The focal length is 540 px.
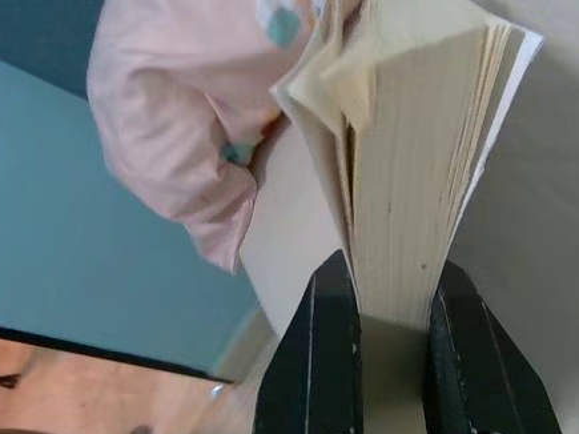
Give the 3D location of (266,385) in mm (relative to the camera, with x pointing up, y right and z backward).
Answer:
(-22, -3, -71)

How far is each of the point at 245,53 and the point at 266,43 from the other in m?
0.02

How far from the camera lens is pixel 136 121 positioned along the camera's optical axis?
410 mm

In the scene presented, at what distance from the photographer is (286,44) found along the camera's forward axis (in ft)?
1.17

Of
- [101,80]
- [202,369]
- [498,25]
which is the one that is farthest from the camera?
[202,369]

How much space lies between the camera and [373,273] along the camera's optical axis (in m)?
0.08

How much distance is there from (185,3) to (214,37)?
1.08 inches

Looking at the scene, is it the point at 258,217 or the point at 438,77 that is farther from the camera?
the point at 258,217

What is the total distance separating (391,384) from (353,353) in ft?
0.06

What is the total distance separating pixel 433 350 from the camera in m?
0.08

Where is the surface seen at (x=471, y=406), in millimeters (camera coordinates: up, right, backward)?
(-24, 23, -66)

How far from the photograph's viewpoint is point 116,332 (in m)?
0.96

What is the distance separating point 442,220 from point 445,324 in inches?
0.58

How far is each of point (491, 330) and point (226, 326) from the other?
3.222 feet

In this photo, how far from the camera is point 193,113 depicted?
41.1cm

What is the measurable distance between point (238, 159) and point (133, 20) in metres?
0.14

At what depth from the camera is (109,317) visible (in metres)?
0.95

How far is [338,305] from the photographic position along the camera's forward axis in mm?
79

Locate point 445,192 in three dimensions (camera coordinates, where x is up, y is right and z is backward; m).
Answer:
(0.003, 0.022, -0.074)

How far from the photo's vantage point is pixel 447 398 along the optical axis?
0.231 feet

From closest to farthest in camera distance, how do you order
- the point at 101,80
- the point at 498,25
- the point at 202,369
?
the point at 498,25 < the point at 101,80 < the point at 202,369

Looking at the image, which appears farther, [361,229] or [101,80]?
[101,80]

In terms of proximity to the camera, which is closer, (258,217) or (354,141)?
(354,141)
